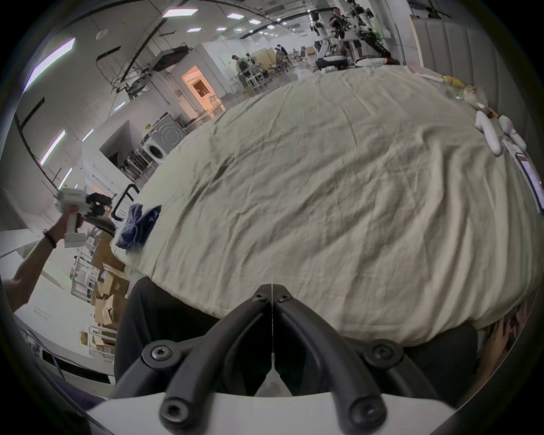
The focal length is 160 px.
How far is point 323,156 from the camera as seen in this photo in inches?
10.25

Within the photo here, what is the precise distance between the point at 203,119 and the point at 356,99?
621.9 centimetres

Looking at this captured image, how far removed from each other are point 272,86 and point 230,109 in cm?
384.7

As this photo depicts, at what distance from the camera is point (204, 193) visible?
365 mm

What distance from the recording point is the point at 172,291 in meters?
0.238

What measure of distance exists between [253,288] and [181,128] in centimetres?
315.8

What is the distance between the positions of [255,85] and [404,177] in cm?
567.8

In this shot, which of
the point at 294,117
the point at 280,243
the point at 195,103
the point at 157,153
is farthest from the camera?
the point at 195,103

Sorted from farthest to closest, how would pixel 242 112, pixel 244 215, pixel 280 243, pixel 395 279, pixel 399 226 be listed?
pixel 242 112 → pixel 244 215 → pixel 280 243 → pixel 399 226 → pixel 395 279

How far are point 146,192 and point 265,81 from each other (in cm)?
552.5

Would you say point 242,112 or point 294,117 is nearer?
point 294,117

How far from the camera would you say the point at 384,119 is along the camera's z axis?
0.246 m

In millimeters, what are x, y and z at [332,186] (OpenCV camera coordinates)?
(87, -45, 219)

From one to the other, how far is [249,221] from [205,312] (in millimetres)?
154

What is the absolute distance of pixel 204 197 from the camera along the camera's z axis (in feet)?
1.156

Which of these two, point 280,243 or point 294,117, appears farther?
point 294,117

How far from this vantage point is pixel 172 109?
209.72 inches

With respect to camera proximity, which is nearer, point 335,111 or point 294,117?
point 335,111

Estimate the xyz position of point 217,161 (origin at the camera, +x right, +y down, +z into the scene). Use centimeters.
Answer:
(-16.0, -16.6, 43.6)

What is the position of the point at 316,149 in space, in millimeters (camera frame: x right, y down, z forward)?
(83, -127, 277)

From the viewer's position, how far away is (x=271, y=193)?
0.264m

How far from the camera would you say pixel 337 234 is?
7.01 inches

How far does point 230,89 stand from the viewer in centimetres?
510.6
